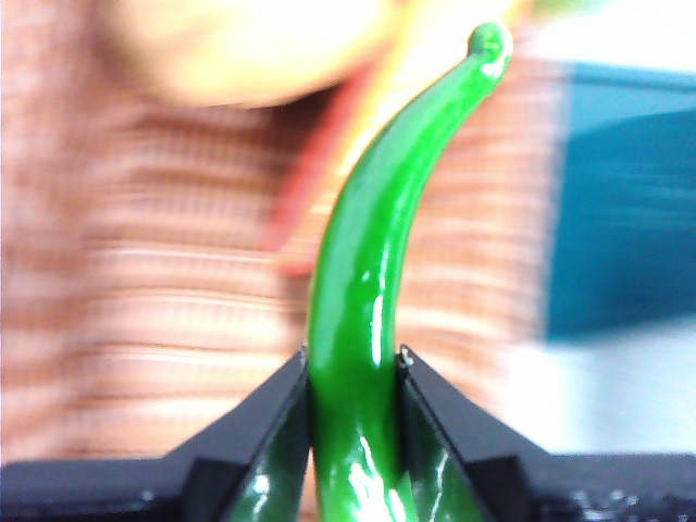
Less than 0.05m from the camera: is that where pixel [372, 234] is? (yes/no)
no
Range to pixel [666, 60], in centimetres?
33.7cm
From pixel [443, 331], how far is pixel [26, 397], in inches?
6.5in
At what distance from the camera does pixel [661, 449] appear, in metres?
0.318m
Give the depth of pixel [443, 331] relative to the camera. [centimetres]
22.5cm
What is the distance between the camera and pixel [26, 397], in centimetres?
17.9cm
